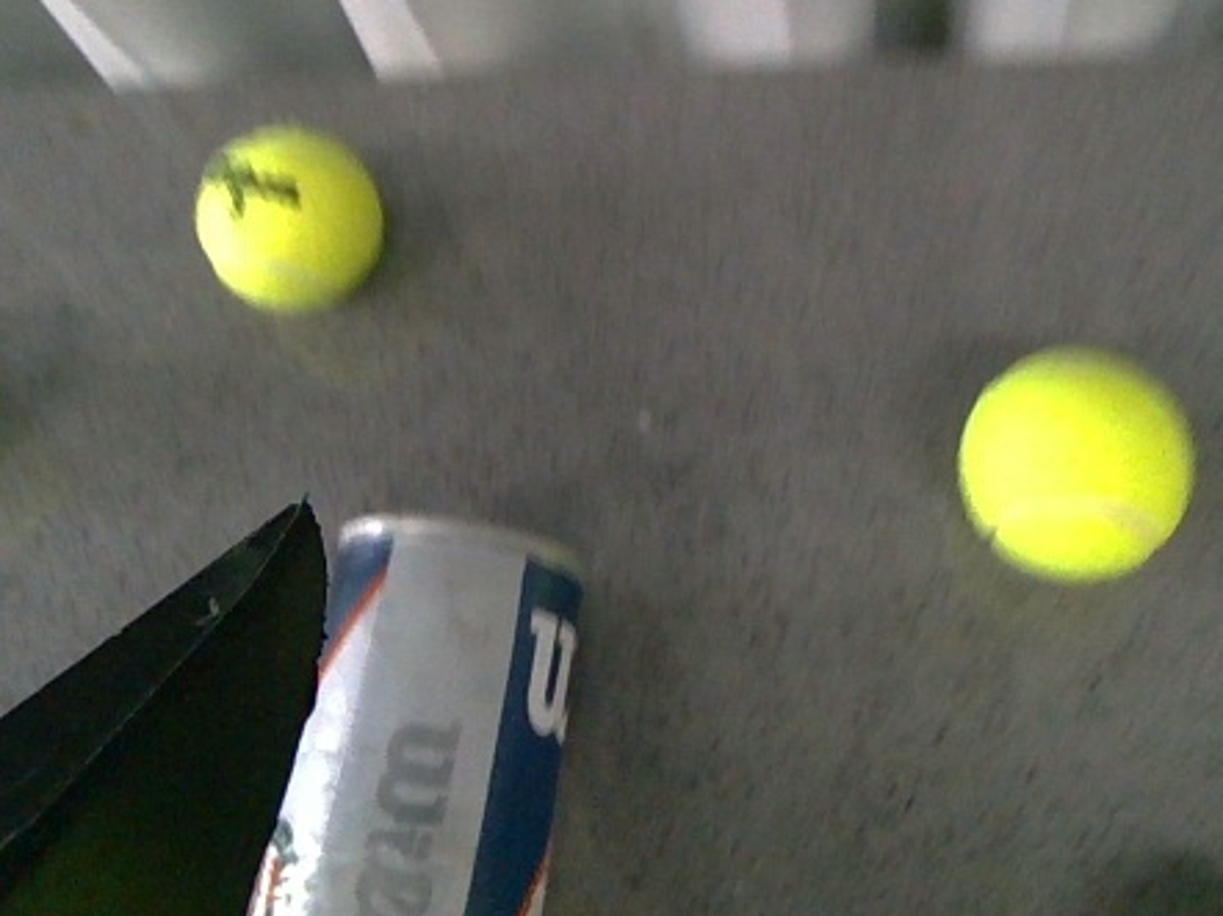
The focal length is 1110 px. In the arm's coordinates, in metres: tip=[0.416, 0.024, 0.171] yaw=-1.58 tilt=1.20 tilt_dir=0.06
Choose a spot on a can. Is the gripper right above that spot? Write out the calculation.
Can: pixel (413, 834)
Spot straight below the gripper: below the picture
Gap right in the picture ≈ -0.105 m
Gap up in the picture ≈ 0.017 m
Picture right, in the arm's axes = (cos(yaw), sin(yaw)) = (cos(-1.58), sin(-1.58)) = (-0.009, -1.000)
Picture up, in the arm's axes = (-sin(yaw), cos(yaw)) = (1.000, -0.009)
Move = gap right × picture right + gap up × picture up = -0.105 × (-0.009, -1.000) + 0.017 × (1.000, -0.009) = (0.018, 0.105) m
Goal = tip + move = (0.416, 0.024) + (0.018, 0.105) = (0.434, 0.129) m
Length of the move = √(0.018² + 0.105²) = 0.107 m
Lined up (within 0.02 m)? 0.107 ≥ 0.02, so no
